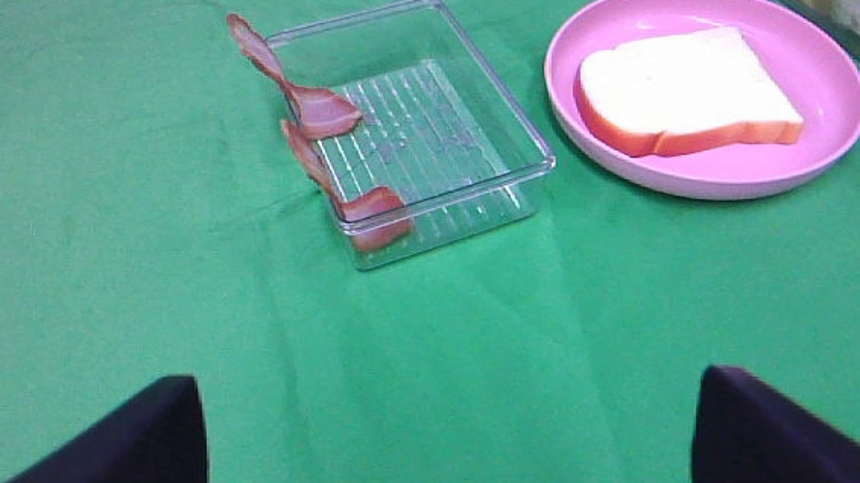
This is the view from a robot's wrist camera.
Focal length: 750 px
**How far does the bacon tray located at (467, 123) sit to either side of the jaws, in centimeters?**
right: 2.0 centimeters

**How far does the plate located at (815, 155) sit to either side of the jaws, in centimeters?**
right: 24.2 centimeters

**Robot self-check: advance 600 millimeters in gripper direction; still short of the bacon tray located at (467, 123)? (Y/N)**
N

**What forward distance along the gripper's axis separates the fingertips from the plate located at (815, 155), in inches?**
14.4 inches

